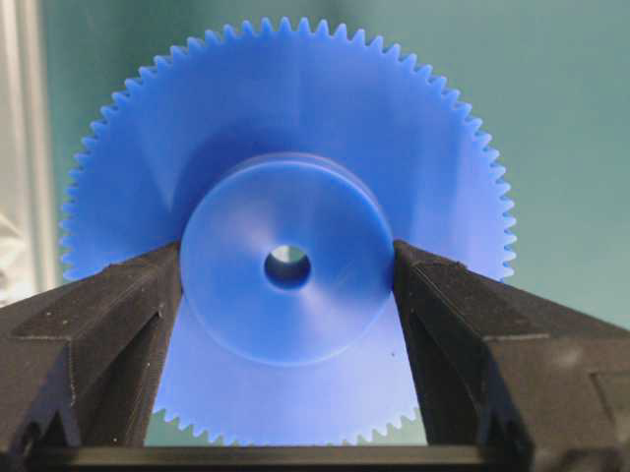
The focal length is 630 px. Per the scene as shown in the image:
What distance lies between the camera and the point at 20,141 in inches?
8.94

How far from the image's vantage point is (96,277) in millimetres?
127

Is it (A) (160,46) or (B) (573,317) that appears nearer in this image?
(B) (573,317)

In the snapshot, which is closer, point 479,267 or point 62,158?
point 479,267

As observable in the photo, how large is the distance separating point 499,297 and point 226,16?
180 millimetres

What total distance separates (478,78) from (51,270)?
0.190 metres

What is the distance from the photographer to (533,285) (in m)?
0.260

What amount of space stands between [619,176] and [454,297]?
7.07 inches

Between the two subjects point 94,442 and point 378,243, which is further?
point 378,243

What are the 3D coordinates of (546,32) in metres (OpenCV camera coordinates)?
(0.101, -0.083, 0.260)

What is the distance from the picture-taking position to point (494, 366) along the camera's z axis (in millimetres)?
92

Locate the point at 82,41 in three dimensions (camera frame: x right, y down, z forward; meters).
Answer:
(-0.087, -0.075, 0.246)

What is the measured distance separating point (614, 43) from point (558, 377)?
0.221 m

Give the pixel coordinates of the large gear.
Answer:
(296, 129)

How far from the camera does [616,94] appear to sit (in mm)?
262

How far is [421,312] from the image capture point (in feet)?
0.441

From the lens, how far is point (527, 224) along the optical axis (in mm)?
259

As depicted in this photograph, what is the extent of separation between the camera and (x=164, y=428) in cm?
26.5
